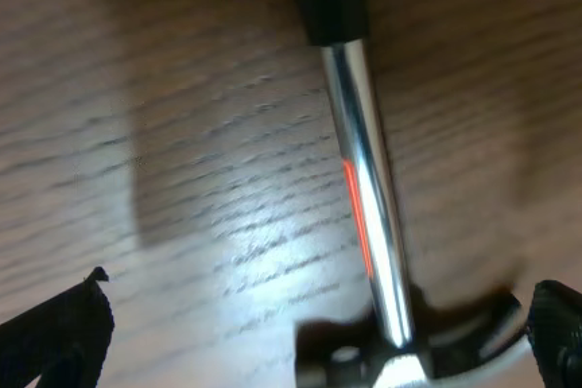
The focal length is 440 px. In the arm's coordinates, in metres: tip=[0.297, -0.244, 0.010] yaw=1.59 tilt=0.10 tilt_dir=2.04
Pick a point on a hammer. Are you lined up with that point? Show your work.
Hammer: pixel (375, 359)
Where the gripper would land: (307, 259)
Offset right in the picture: about 0.017 m
Offset up in the picture: about -0.025 m
Picture right, in the arm's axes = (cos(yaw), sin(yaw)) = (cos(1.59), sin(1.59)) = (-0.019, 1.000)
Picture up, in the arm's axes = (-sin(yaw), cos(yaw)) = (-1.000, -0.019)
Move = offset right * picture right + offset up * picture up = 0.017 * (-0.019, 1.000) + (-0.025) * (-1.000, -0.019) = (0.025, 0.017) m
New position = tip + move = (0.297, -0.244) + (0.025, 0.017) = (0.322, -0.227) m
Length of the move = sqrt(0.025^2 + 0.017^2) = 0.030 m
Lined up (within 0.02 m)? 0.030 >= 0.02, so no
